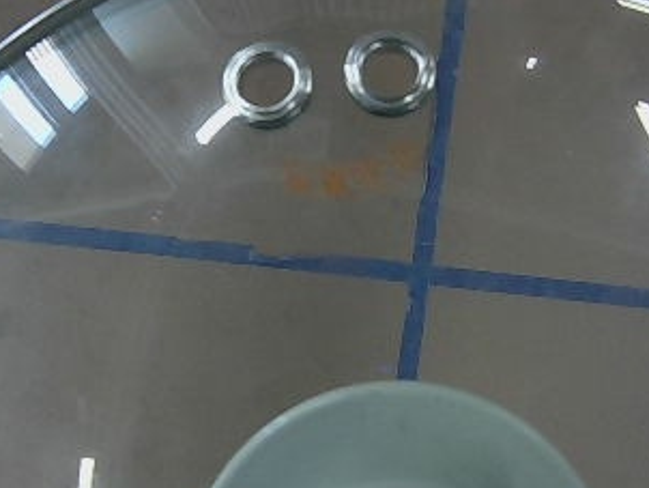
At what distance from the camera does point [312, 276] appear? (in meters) 0.461 m
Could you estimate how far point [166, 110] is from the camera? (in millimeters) 220 mm
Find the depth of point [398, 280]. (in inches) 18.8 in
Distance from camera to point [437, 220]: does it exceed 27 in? No
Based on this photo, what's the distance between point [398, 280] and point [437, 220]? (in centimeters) 3.5 cm
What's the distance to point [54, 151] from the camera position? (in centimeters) 21.0 cm
